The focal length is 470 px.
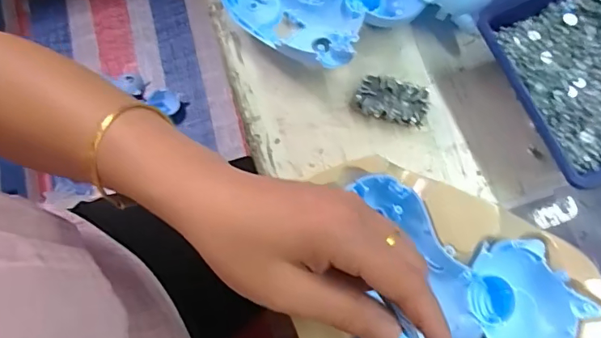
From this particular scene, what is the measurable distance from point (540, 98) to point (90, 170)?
30.0cm

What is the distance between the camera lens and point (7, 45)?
0.317 metres

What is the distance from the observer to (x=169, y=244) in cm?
51.8

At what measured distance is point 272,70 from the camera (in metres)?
0.383

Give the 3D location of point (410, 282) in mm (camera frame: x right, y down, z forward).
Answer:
(48, 50, 204)

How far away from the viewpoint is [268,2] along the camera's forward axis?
1.281 feet

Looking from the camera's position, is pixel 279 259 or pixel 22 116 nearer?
pixel 279 259

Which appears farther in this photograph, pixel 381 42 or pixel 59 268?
pixel 381 42

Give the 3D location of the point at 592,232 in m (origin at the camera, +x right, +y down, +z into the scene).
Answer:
(0.214, 0.047, 0.335)

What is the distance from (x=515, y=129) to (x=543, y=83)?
0.046 metres

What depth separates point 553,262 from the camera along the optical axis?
296mm

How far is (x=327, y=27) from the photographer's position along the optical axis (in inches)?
14.74

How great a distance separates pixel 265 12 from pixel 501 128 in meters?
0.213

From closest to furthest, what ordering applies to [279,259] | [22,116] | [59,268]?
1. [279,259]
2. [59,268]
3. [22,116]

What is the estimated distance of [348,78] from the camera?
379mm

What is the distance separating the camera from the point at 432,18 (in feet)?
1.186

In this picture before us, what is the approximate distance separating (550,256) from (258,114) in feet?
0.760

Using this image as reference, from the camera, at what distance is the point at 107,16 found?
4.035ft

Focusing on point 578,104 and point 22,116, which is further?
point 578,104

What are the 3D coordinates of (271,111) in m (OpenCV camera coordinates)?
(-0.023, -0.046, 0.373)

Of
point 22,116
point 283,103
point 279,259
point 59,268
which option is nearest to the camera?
point 279,259

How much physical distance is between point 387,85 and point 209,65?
2.974 feet

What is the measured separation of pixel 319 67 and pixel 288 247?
20.5cm
